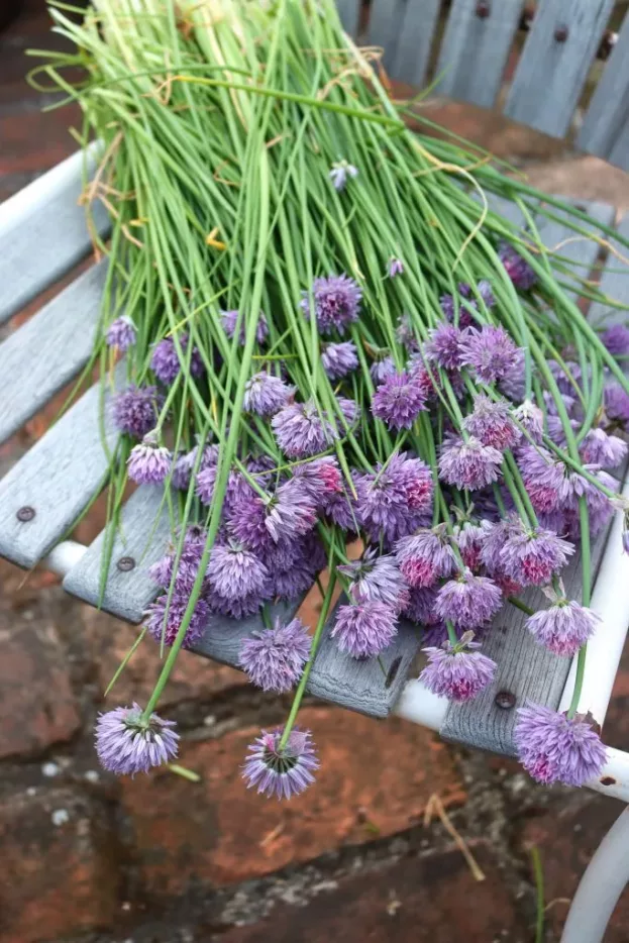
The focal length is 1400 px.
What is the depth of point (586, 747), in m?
0.53
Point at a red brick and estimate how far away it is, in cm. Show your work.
Location: (298, 826)
Edge pixels: (137, 838), (449, 759)
Size in the image = sqrt((449 - 137)^2 + (838 - 759)^2) = 322 px
Actual size: about 20.0 cm
Depth = focal length * actual size / size in the image = 1400 * 20.0 / 322 = 87.0 cm
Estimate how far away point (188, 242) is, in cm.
66.9
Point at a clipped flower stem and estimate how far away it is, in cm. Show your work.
Location: (311, 658)
Edge pixels: (281, 749), (331, 557)
Size in the image = sqrt((331 - 281)^2 + (749 - 557)^2) = 198 px
Actual size: about 8.1 cm
Depth = focal length * actual size / size in the image = 1400 * 8.1 / 198 = 57.3 cm
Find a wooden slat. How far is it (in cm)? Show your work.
Location: (516, 671)
Edge pixels: (472, 746), (607, 532)
Size in the image = sqrt((607 - 472)^2 + (746 - 532)^2) = 253 px
Actual size: about 10.9 cm
Depth = focal length * actual size / size in the image = 1400 * 10.9 / 253 = 60.3 cm
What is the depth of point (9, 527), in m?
0.67
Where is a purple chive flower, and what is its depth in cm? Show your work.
Location: (557, 746)
Edge pixels: (516, 723), (600, 770)
Size in the image = sqrt((600 - 516)^2 + (770 - 723)^2) = 96 px
Actual size: about 3.6 cm
Depth = focal length * actual size / size in the image = 1400 * 3.6 / 96 = 52.5 cm
